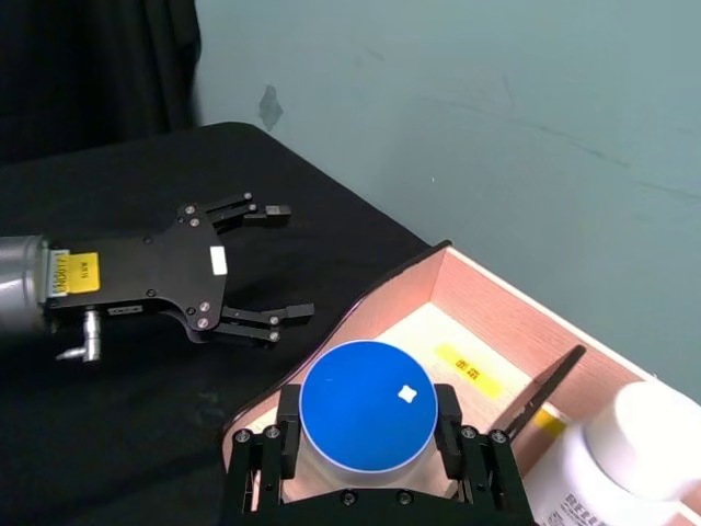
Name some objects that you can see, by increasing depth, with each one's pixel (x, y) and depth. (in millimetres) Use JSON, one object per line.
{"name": "white plastic bottle", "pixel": [632, 464], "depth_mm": 149}
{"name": "pink wooden box", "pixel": [472, 331], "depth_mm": 317}

